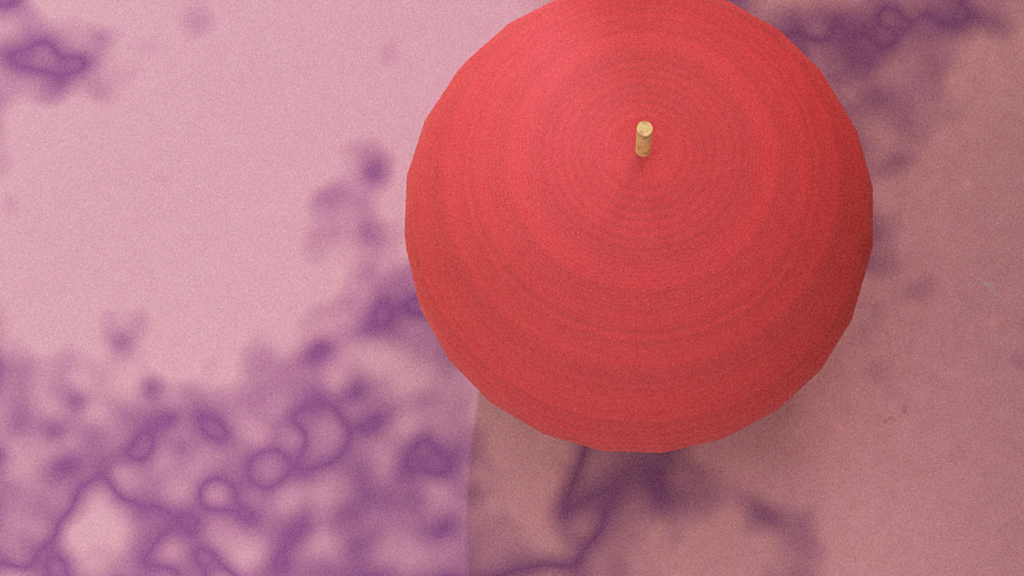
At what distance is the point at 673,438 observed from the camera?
0.624 m

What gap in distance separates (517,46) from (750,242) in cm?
5.3

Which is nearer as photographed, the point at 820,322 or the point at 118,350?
the point at 820,322

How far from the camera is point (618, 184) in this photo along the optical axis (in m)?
0.602

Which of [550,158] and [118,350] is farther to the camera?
[118,350]

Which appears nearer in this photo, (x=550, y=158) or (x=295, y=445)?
(x=550, y=158)

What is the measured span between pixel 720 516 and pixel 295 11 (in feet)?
0.403

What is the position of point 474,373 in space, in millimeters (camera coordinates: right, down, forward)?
(-6, 14, 627)

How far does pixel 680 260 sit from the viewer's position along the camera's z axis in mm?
601

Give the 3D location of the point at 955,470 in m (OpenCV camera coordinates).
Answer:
(0.079, 0.032, 0.663)

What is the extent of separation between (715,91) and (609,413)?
5.6cm

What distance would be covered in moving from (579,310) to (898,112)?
0.345 ft

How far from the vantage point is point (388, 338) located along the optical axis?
672mm

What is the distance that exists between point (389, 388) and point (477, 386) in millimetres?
38

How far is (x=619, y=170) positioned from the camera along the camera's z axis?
602 mm

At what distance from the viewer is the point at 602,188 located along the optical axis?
602 millimetres

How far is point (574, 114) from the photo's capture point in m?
0.607

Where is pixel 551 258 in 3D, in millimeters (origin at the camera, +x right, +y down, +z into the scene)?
(6, -5, 604)

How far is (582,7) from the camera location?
62.4cm

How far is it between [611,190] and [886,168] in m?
0.094

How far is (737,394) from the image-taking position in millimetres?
617
